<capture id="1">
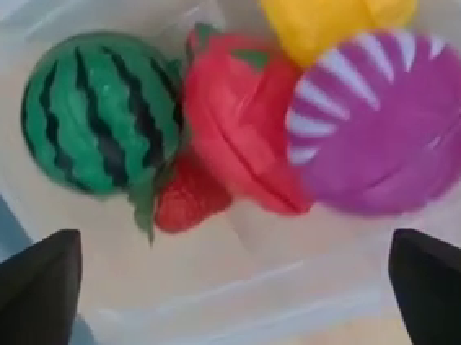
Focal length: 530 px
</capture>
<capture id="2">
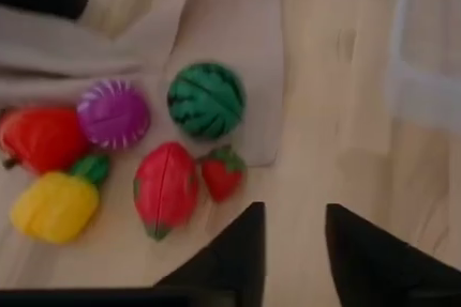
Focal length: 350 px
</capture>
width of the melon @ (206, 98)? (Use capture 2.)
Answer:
5.7 cm
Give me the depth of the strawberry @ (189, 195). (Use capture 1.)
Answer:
21.0 cm
